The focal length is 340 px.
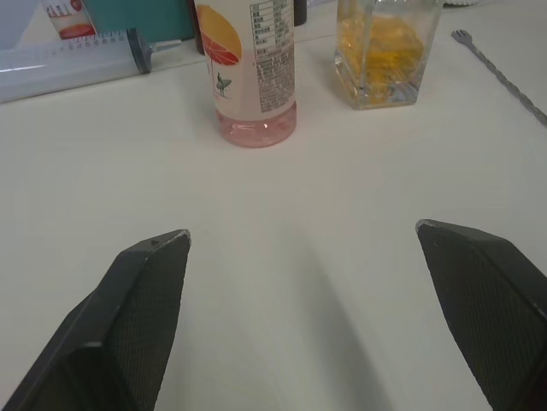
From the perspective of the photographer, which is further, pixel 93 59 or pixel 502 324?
pixel 93 59

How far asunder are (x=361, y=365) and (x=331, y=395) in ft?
0.059

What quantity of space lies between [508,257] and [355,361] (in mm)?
95

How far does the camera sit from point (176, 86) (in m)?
0.335

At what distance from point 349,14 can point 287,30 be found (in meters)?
0.080

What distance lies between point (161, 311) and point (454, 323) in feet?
0.232

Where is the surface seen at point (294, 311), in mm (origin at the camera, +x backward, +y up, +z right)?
(-163, -51, 9)

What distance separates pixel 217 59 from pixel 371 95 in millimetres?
126

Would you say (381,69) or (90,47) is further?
(90,47)

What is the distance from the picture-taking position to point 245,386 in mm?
139

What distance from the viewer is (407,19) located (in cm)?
23.7

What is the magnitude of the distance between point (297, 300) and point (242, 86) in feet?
0.452

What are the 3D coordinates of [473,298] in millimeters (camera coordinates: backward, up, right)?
(-74, -21, 44)

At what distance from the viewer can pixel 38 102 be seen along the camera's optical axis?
0.341m

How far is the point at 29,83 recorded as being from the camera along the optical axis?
12.79 inches

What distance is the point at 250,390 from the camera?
13.8 cm

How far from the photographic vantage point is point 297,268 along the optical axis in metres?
0.179

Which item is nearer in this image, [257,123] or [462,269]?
[462,269]

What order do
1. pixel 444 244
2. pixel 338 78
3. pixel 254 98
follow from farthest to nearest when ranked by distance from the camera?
pixel 338 78, pixel 254 98, pixel 444 244

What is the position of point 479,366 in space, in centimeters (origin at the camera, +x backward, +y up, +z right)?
(-7.2, -3.5, 4.4)

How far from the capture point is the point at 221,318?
0.161 m

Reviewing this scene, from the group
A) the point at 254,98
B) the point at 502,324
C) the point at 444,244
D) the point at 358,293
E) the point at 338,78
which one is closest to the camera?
the point at 502,324

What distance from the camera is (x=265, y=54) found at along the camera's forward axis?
20.4 cm
